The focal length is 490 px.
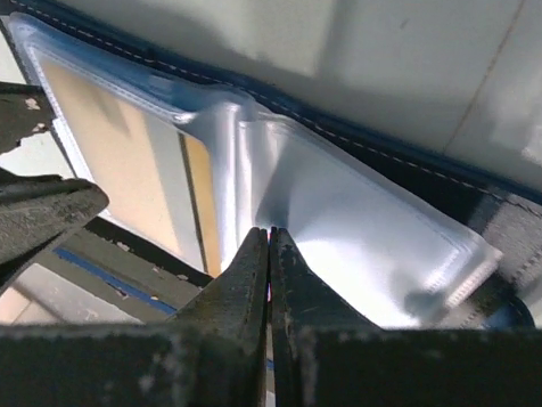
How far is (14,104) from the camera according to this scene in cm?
13.9

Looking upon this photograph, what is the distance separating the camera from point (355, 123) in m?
0.108

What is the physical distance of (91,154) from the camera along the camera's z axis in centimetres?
16.3

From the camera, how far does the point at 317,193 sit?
0.123 meters

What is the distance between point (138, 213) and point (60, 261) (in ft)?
0.579

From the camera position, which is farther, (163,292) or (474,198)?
(163,292)

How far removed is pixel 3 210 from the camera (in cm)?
11.3

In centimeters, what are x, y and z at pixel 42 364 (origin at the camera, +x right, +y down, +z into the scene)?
(-1.5, 1.1, 3.3)

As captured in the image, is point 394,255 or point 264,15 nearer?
point 264,15

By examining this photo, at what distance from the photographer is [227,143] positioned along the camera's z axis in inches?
4.85

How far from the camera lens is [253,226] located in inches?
5.85

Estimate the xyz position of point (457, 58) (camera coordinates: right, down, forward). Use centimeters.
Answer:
(3.3, -2.5, 8.5)

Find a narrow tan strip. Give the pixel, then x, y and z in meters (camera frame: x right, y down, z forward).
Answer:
(202, 202), at (-0.021, -0.001, 0.152)

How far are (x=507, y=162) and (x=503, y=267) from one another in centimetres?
3.1

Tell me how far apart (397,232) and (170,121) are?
0.063m

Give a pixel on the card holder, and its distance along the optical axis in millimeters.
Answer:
(514, 228), 106 millimeters

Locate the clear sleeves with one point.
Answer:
(354, 234)

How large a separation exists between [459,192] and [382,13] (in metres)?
0.043

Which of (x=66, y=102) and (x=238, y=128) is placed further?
(x=66, y=102)

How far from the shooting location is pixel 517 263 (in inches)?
4.48
